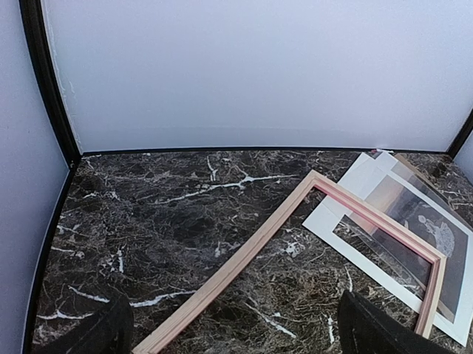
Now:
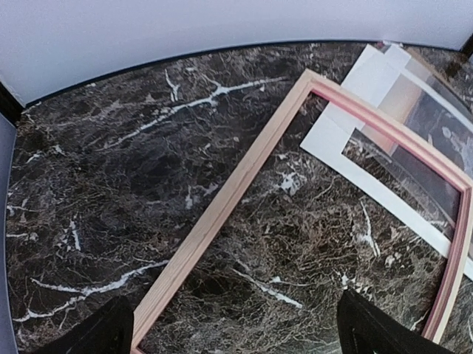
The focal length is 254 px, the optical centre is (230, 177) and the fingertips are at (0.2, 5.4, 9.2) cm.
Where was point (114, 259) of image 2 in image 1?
[151, 283]
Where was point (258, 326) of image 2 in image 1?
[260, 348]
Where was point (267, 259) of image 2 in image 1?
[271, 299]
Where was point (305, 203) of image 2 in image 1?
[303, 263]
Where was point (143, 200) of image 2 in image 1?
[182, 245]
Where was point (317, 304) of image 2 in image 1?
[307, 337]
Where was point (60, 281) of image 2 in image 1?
[98, 293]
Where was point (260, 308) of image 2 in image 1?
[263, 334]
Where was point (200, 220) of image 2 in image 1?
[227, 262]
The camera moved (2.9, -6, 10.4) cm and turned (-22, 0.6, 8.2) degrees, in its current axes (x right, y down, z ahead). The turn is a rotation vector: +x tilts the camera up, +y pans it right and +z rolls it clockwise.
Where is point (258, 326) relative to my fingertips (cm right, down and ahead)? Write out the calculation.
Same point in image 1: (260, 348)
Lens distortion: too large to triangulate
Estimated depth ≈ 22.9 cm
Right of the camera ≈ 2.9 cm
Down from the camera ≈ 15.2 cm
From the fingertips = (right, down, depth) - fingertips = (2.9, 15.2, 22.9) - (0.2, 5.4, 9.2) = (2.7, 9.8, 13.7) cm
Between the fingers? no
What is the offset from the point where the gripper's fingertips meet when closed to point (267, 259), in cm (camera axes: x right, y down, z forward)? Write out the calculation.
Same point in image 1: (271, 299)
Lens distortion: too large to triangulate
Estimated depth ≈ 25.7 cm
Right of the camera ≈ 3.9 cm
Down from the camera ≈ 8.7 cm
From the fingertips = (right, down, depth) - fingertips = (3.9, 8.7, 25.7) - (0.2, 5.4, 9.2) = (3.7, 3.3, 16.5) cm
Between the fingers? no
